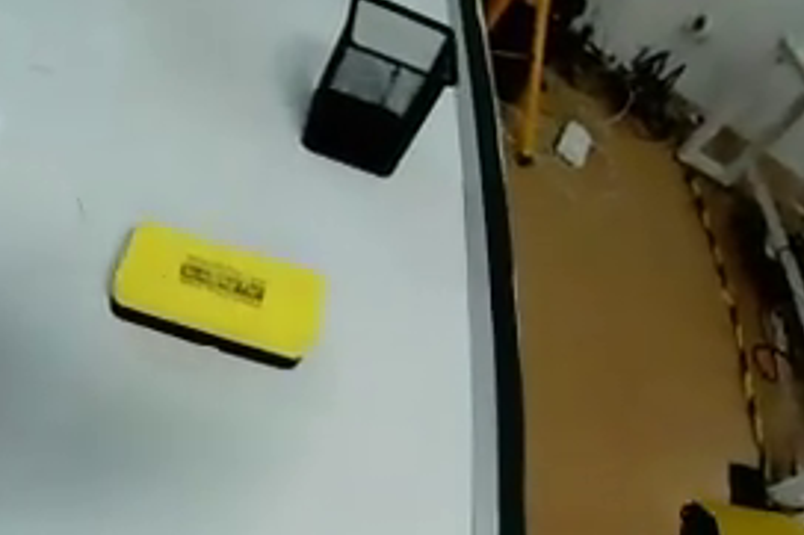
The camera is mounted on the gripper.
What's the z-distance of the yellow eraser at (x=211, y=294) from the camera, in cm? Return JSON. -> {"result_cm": 32.8}
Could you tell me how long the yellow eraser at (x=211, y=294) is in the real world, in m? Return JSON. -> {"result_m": 0.114}
